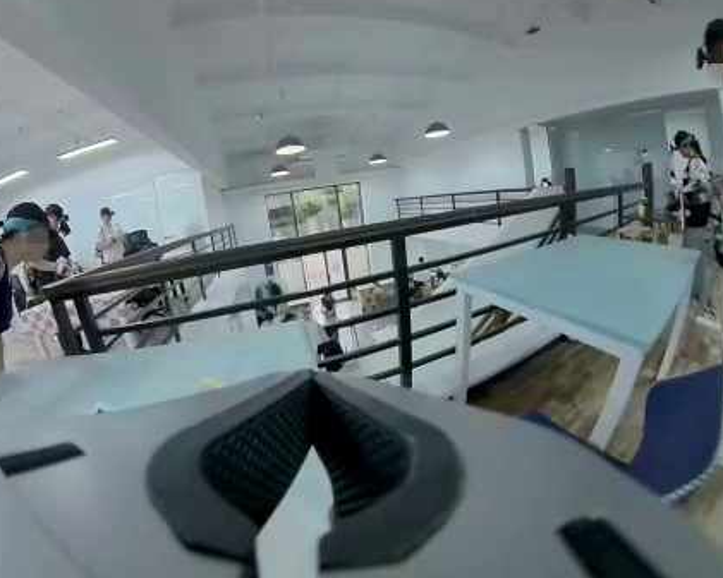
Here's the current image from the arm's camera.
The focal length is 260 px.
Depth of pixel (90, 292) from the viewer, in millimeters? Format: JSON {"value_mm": 671}
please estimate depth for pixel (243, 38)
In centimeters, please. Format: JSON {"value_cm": 209.0}
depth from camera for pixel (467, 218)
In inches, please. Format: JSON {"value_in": 47.9}
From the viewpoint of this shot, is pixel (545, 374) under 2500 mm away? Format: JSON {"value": true}
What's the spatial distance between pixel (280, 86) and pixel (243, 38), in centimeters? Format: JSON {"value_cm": 136.5}
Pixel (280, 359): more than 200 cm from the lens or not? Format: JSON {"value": false}
